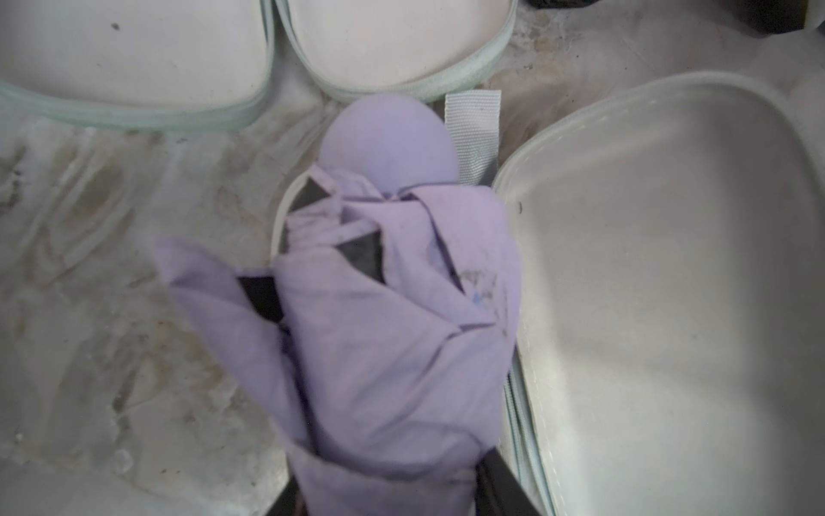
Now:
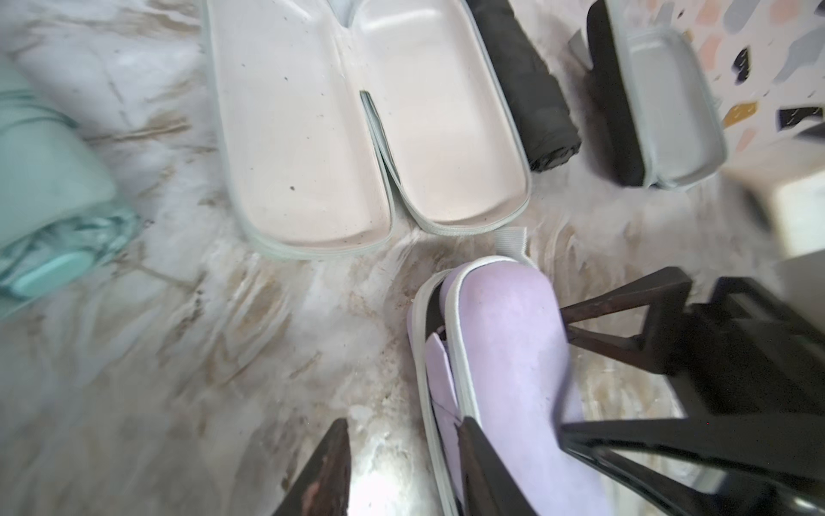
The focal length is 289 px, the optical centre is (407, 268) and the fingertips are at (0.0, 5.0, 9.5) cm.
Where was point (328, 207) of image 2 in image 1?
[175, 57]
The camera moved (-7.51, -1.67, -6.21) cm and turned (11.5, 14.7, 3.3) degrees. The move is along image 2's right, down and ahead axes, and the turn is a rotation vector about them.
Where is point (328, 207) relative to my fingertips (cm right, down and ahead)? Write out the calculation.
Same point in image 1: (175, 57)
Lens distortion: small
Without the rotation = (175, 57) rotated by (-11.5, -14.7, -3.3) degrees = (52, 109)
Parallax in x = 52 - 328 = -276 px
Pixels from centre = 52 - 407 = -355 px
Depth = (focal length * move right - pixels from centre * move ahead) / parallax = (289 * (-7.51) - (-355) * (-6.21)) / (-276) = (-2170.39 - 2204.55) / (-276) = -4374.94 / (-276) = 15.9 cm
Right of the camera: about -4.3 cm
Down from the camera: about -3.1 cm
From the fingertips = (right, down, depth) - fingertips = (-4.3, -3.1, 15.9) - (0.0, 5.0, 9.5) = (-4.3, -8.1, 6.4) cm
Would the fingertips close on that exact spot? no
